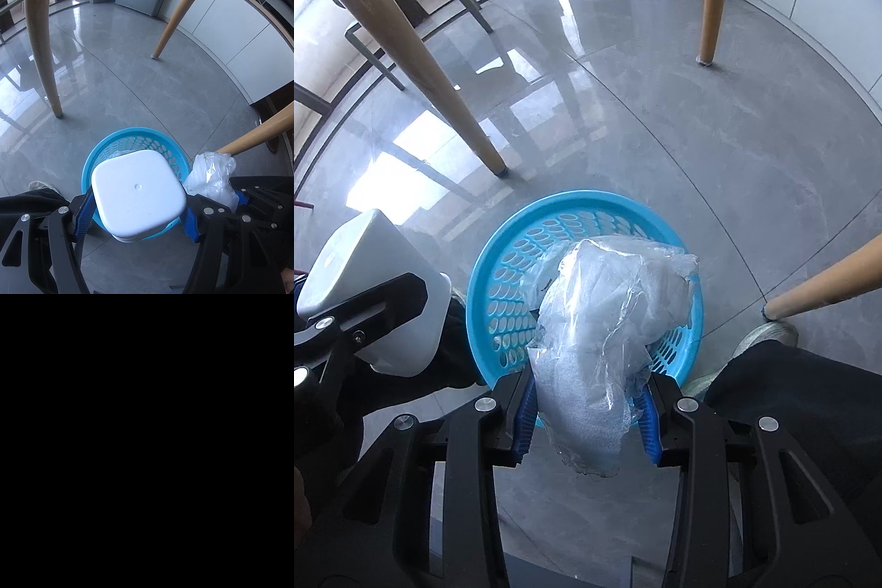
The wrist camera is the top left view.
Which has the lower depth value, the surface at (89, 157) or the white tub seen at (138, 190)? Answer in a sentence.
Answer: Between the surface at (89, 157) and the white tub seen at (138, 190), the one that comes first in depth is the white tub seen at (138, 190).
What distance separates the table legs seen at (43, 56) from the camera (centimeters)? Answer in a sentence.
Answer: From the lens, the table legs seen at (43, 56) is about 19.2 centimetres away.
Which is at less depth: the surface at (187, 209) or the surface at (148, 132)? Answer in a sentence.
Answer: Looking at the surface at (187, 209) and the surface at (148, 132), the camera sits closer to the surface at (187, 209).
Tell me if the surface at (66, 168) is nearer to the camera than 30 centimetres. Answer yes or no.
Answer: no
